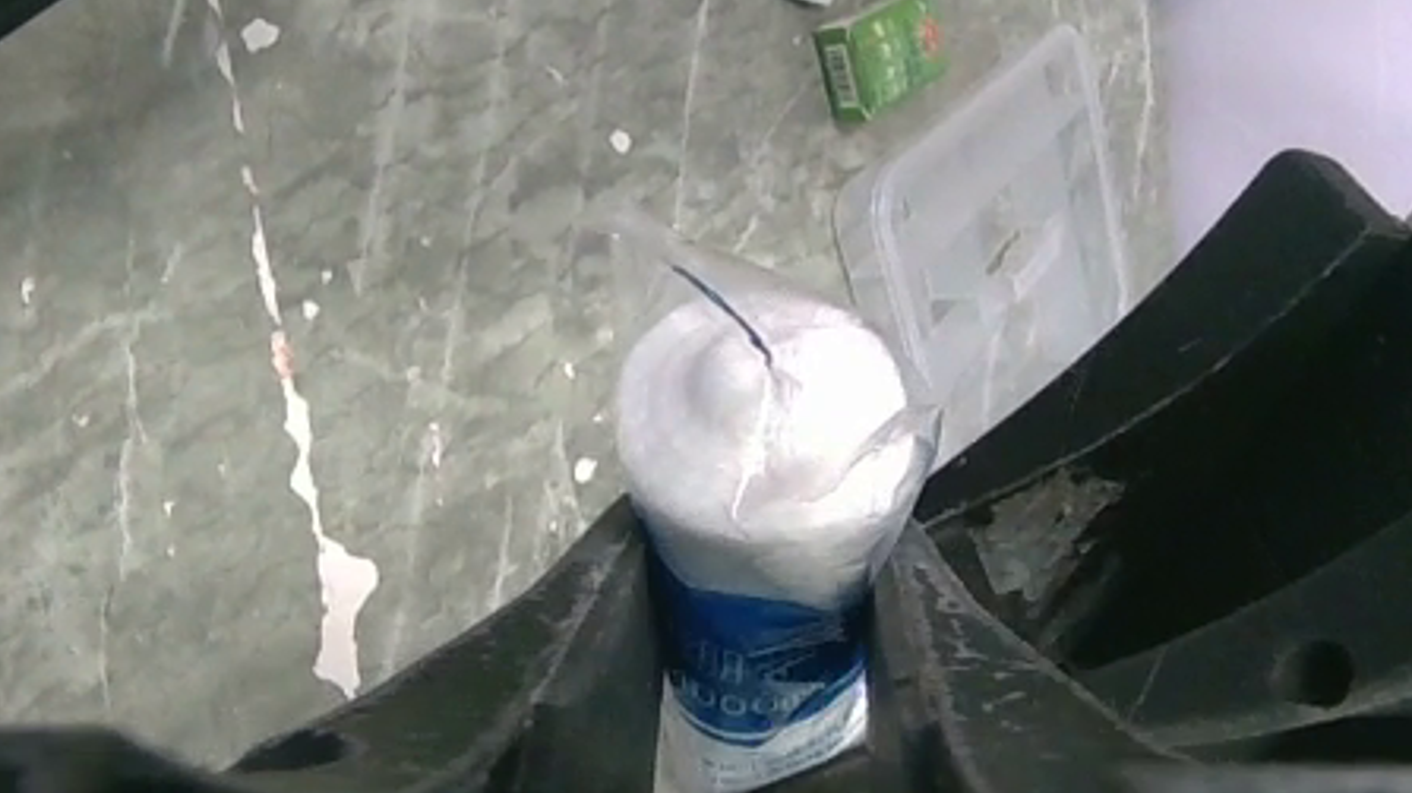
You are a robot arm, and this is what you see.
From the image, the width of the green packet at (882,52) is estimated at 3.3 centimeters.
